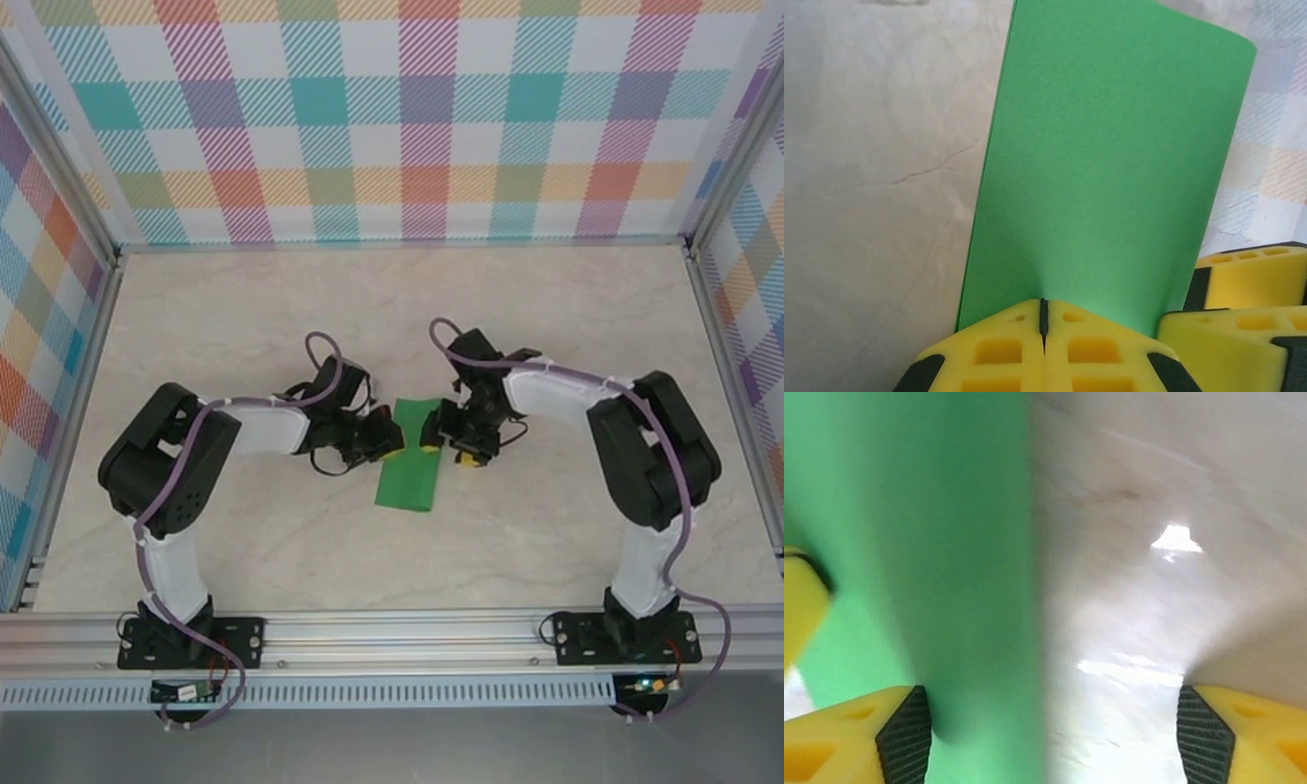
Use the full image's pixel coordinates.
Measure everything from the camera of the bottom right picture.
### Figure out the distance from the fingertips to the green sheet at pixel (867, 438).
About 63 millimetres.

